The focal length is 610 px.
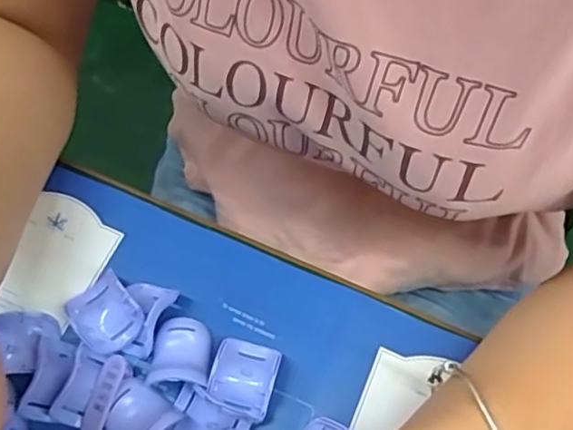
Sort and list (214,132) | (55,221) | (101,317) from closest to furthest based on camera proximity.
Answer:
1. (101,317)
2. (55,221)
3. (214,132)

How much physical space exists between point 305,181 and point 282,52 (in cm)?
16.4

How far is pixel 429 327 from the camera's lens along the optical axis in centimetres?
33.0

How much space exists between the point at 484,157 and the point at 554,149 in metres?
0.026

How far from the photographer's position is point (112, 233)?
1.120ft

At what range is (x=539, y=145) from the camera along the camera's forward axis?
23.1cm

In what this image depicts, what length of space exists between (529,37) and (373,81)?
59 millimetres

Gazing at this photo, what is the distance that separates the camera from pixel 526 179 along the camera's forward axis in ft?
0.810

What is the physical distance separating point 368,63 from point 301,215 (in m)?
0.198

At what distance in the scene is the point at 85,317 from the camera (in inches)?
12.28

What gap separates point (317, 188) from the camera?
1.352 feet

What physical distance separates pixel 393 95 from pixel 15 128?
0.184 meters

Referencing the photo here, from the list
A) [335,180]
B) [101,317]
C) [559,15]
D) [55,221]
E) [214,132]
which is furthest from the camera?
[214,132]

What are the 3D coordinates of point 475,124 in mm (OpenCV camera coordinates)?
(72, -34, 232)

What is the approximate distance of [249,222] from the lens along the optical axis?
1.474ft

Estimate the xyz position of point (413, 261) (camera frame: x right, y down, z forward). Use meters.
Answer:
(0.085, 0.031, 0.408)

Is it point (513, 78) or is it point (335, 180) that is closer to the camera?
point (513, 78)

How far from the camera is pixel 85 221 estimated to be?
0.345 m

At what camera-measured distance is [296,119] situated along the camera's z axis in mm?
278

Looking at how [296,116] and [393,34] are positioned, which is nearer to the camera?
[393,34]

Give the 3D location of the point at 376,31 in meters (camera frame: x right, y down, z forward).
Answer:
(0.033, -0.068, 0.226)

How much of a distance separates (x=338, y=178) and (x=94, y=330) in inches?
7.15

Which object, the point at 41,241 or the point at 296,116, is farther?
the point at 41,241
